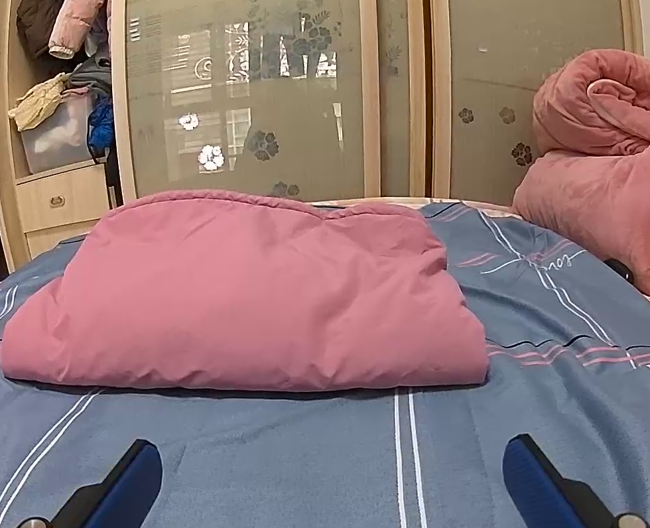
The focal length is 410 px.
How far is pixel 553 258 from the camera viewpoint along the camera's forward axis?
0.673 metres

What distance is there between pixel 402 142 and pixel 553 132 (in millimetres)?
477

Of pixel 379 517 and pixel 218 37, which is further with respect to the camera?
pixel 218 37

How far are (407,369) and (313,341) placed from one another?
0.088 m

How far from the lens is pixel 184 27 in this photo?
1.053 m

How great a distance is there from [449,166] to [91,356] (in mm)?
1146

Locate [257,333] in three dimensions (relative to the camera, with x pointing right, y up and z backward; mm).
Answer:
(-61, -62, -359)

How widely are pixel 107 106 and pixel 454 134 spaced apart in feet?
3.648

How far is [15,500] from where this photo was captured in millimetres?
207

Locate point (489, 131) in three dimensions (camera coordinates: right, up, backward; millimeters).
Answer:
(515, 441, -1191)

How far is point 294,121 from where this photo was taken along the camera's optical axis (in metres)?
1.176

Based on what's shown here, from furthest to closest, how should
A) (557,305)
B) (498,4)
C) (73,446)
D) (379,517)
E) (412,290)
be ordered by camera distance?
(498,4), (557,305), (412,290), (73,446), (379,517)

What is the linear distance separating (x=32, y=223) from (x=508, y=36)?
1.785 m

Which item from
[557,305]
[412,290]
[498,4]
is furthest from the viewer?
[498,4]

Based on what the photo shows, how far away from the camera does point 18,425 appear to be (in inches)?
11.30

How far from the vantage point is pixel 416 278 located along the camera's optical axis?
1.373ft

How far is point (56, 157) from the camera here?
1.226 m

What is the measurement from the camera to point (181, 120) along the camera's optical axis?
1154 mm

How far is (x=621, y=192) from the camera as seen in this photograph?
24.86 inches

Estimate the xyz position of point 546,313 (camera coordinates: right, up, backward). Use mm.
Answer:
(278, -54, -460)

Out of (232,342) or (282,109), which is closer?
(232,342)

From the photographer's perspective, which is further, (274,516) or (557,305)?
(557,305)

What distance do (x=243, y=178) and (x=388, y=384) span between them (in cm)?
100.0
